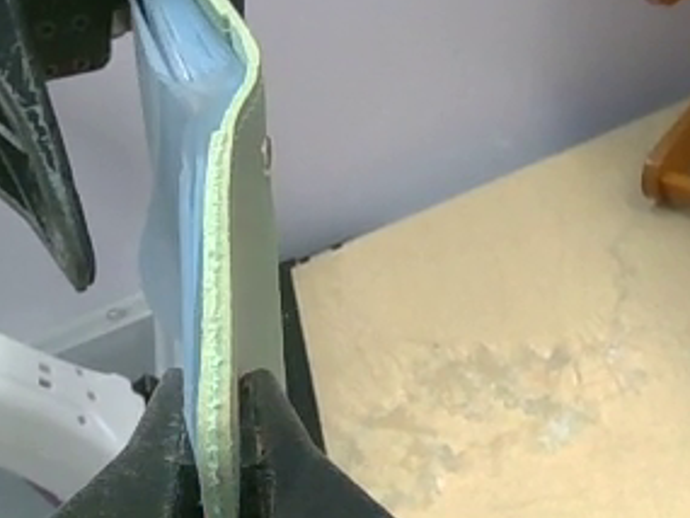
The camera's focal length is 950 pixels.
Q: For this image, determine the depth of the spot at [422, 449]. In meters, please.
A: 0.628
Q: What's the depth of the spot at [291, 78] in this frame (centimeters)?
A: 72.1
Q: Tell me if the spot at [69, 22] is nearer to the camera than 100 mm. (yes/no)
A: no
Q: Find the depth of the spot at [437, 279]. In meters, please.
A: 0.722
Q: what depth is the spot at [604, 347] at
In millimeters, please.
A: 628
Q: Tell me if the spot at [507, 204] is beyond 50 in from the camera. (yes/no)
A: no
